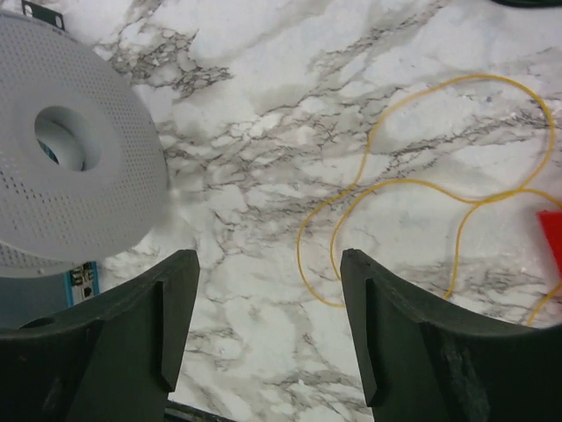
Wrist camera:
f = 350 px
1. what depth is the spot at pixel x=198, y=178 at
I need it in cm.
35.4 centimeters
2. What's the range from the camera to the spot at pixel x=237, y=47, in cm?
31.3 centimeters
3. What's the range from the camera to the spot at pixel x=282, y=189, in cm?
32.2 centimeters
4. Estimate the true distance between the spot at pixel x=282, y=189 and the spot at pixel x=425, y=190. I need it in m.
0.124 meters
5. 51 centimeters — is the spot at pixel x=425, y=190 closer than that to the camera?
yep
